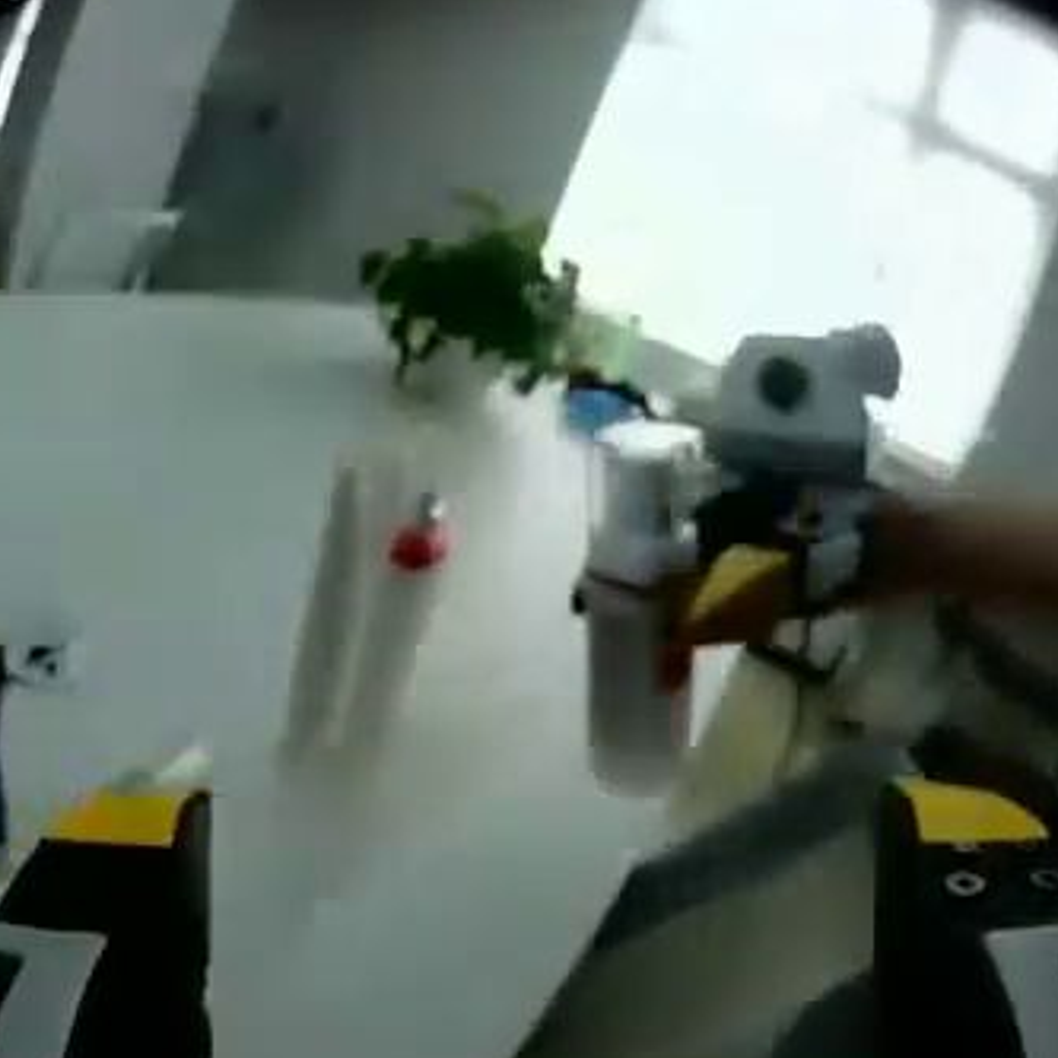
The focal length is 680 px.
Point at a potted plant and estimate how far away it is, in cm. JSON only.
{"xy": [471, 309], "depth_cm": 101.0}
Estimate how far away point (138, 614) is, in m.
0.40
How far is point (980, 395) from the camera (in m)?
2.02
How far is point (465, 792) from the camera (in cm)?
37.5
